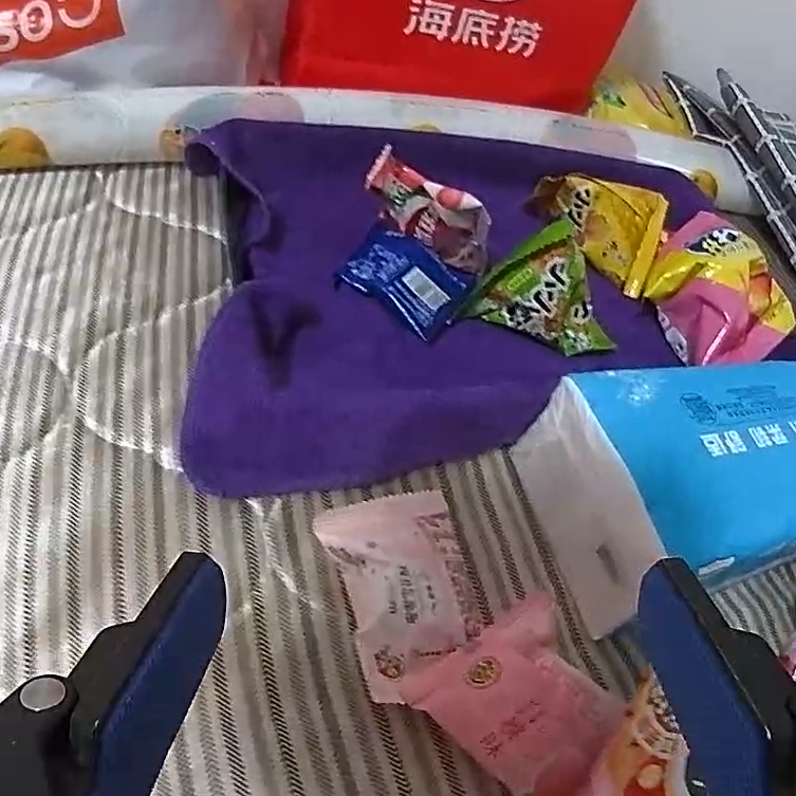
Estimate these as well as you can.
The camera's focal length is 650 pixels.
(1) In comparison to the pink packet at (399,558), how is the blue packet at (399,272) placed relative to the camera: farther or closer?
Solution: farther
(2) In the image, should the blue packet at (399,272) move up or down to reach the pink packet at (399,558)?
Solution: down
(3) Is the width of the pink packet at (399,558) smaller than 6 cm?
Solution: yes
